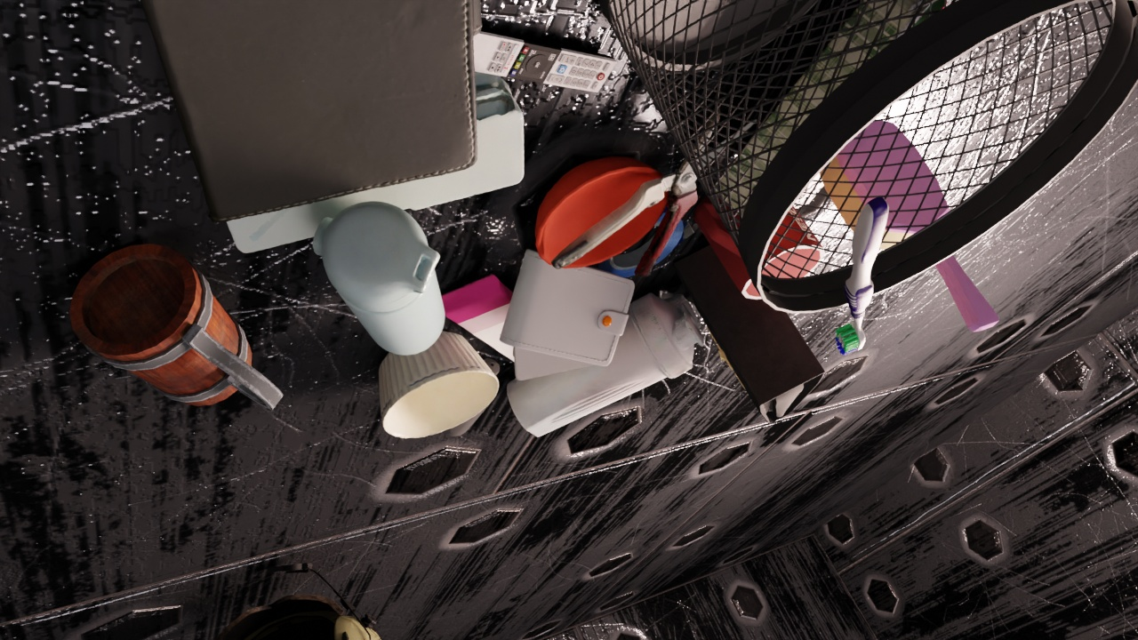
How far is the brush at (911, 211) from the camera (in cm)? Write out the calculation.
Edge pixels: (845, 144), (992, 327)
True size across the view ≈ 21.7 cm
Size in the image = √((992 − 845)² + (327 − 144)²) = 235 px
Focal length ≈ 820 px
Distance from the camera = focal length × true size / size in the image = 820 × 21.7 / 235 = 75.7 cm
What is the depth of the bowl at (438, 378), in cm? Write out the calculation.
Edge pixels: (381, 421), (496, 375)
True size across the view ≈ 11.9 cm
Size in the image = √((496 − 381)² + (421 − 375)²) = 124 px
Distance from the camera = focal length × true size / size in the image = 820 × 11.9 / 124 = 78.7 cm
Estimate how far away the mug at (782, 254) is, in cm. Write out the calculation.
Edge pixels: (699, 200), (760, 298)
True size across the view ≈ 10.9 cm
Size in the image = √((760 − 699)² + (298 − 200)²) = 115 px
Distance from the camera = focal length × true size / size in the image = 820 × 10.9 / 115 = 77.7 cm
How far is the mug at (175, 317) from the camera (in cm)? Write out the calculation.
Edge pixels: (105, 256), (270, 409)
True size across the view ≈ 15.4 cm
Size in the image = √((270 − 105)² + (409 − 256)²) = 225 px
Distance from the camera = focal length × true size / size in the image = 820 × 15.4 / 225 = 56.1 cm
